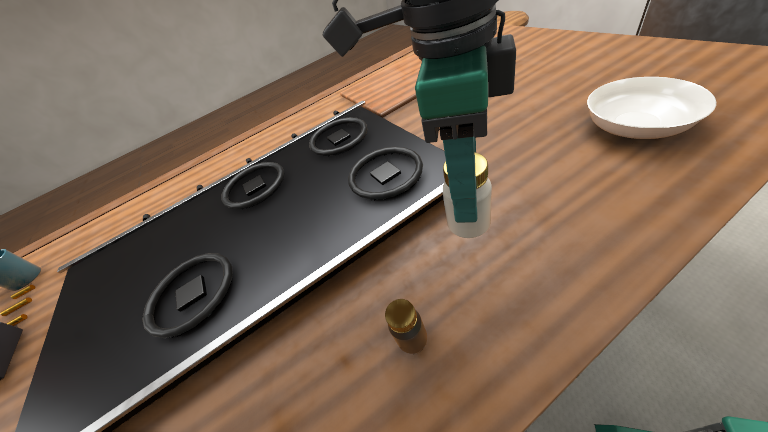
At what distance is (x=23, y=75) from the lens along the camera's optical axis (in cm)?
334.3

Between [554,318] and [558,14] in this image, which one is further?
[558,14]

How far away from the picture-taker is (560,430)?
1.03 meters

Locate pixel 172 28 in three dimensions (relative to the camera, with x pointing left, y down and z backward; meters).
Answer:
(2.822, -2.502, -3.805)

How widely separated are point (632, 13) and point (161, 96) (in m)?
5.60

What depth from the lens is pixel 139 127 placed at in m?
4.15

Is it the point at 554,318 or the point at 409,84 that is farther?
the point at 409,84

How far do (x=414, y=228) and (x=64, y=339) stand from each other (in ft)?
2.68

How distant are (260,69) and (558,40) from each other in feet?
15.45

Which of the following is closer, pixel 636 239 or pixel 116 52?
pixel 636 239

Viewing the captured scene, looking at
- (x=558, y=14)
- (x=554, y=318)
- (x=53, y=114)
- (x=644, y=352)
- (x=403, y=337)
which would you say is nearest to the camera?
(x=403, y=337)

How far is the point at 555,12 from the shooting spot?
296.2cm

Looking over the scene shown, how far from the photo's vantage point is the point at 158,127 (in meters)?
4.27

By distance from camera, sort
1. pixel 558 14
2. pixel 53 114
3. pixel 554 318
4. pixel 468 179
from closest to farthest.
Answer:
pixel 468 179 < pixel 554 318 < pixel 558 14 < pixel 53 114

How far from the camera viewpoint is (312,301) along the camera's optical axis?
57.6 centimetres

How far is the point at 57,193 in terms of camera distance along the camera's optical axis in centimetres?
385.9

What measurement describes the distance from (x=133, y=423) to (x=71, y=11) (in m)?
5.02

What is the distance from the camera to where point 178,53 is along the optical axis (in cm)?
396.4

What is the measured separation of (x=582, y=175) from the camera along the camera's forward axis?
61.7 cm

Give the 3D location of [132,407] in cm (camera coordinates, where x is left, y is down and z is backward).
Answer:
(42.3, 32.2, -48.0)

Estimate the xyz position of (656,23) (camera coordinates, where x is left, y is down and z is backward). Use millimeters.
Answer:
(-1511, -1067, -1581)

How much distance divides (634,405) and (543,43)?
137.6cm

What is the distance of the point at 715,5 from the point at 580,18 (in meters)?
1.74
